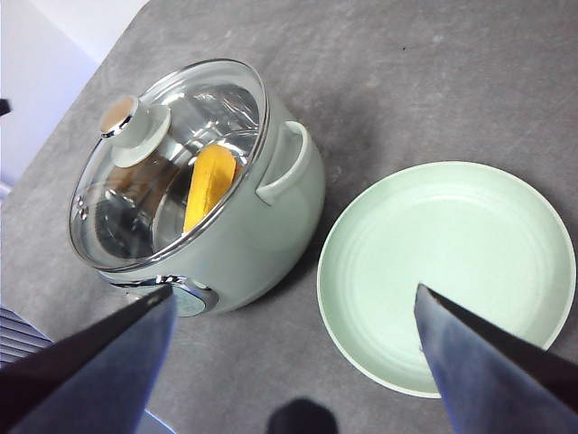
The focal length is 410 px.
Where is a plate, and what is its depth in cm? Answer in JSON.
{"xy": [464, 230], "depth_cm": 35.3}
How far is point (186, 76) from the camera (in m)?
0.45
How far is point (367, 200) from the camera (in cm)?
39.7
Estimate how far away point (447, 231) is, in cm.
36.0
